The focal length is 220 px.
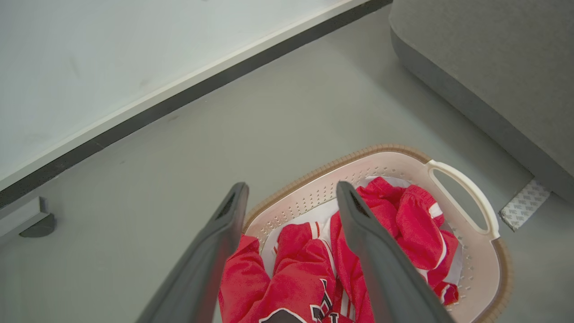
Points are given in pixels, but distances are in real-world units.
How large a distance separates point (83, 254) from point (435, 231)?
634 millimetres

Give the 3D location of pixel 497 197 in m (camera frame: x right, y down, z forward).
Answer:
(0.404, 0.051, 0.402)

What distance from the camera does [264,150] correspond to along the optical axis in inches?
19.80

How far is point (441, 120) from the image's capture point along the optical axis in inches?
19.14

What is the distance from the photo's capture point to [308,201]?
353 mm

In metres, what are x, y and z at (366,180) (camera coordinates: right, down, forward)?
(0.132, 0.015, 0.361)

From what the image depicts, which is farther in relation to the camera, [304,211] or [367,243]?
[304,211]

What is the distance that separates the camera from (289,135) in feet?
1.69

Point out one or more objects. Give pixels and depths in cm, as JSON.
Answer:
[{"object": "clothing", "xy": [296, 278], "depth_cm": 24.1}]

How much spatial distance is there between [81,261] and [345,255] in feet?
1.73

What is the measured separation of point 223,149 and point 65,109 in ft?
1.10

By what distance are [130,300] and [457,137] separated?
73.6 cm

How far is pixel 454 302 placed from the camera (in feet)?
0.84

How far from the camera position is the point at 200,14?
0.44 m

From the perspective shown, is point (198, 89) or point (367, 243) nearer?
point (367, 243)

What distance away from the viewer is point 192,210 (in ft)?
1.50

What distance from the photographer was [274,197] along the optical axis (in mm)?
298
